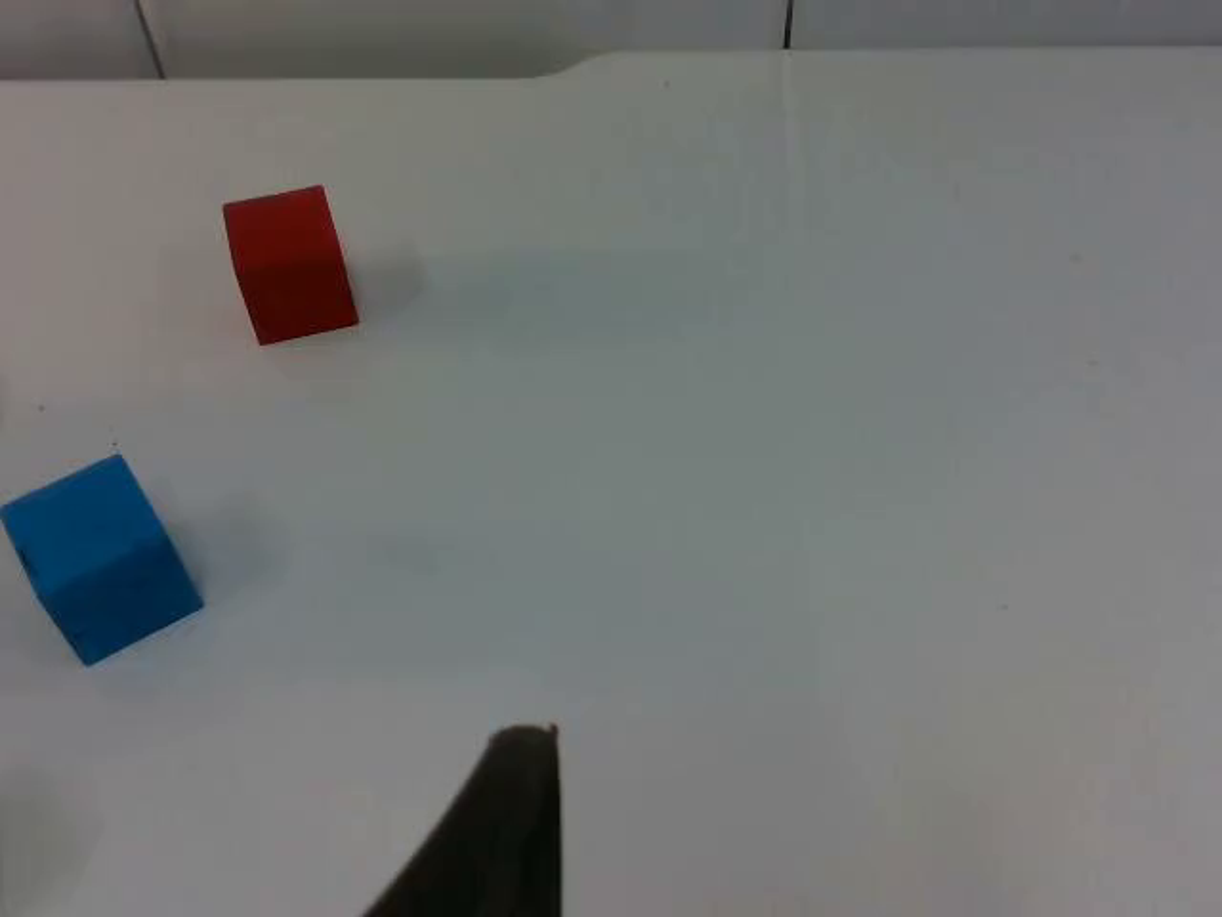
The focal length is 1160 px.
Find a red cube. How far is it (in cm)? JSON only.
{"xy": [289, 260], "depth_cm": 53.5}
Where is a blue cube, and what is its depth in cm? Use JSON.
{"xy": [102, 556], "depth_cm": 42.9}
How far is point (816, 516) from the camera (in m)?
0.492
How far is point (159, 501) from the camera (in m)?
0.507
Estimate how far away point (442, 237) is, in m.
0.619
